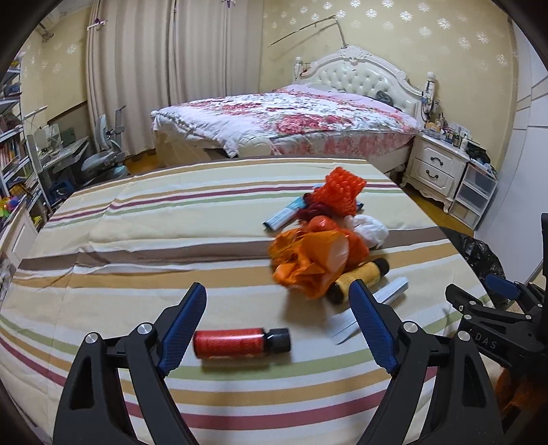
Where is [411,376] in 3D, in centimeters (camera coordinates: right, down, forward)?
(4.3, 4.6, 4.4)

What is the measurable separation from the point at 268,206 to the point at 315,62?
9.261ft

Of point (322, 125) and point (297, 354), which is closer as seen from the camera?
point (297, 354)

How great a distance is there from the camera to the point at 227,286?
18.9 cm

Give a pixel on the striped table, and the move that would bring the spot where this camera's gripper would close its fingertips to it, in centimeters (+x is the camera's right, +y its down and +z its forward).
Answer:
(136,240), offset (-18.2, -2.1, 9.9)

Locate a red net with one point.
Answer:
[342,191]

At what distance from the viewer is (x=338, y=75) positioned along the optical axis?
6.299 feet

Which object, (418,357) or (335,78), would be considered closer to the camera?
(418,357)

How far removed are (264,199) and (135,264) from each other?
7.74 inches

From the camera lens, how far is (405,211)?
287 mm

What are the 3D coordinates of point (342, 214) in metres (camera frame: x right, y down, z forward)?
(0.078, -0.018, 0.242)

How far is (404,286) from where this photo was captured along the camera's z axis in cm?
17.0

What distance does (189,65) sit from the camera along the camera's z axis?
187.7 centimetres

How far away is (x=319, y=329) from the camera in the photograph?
0.516 feet

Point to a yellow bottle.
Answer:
(361, 274)

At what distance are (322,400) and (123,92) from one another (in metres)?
2.911

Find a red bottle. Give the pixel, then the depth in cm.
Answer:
(239, 343), 12.9 cm

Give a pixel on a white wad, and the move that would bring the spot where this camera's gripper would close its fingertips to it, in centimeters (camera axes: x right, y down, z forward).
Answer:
(371, 231), offset (9.9, -3.3, 7.4)

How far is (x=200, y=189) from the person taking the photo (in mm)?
325

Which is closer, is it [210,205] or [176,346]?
[176,346]

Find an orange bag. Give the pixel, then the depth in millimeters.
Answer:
[312, 260], 160 millimeters

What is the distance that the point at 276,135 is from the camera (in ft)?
2.032

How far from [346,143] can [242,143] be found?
0.536 metres
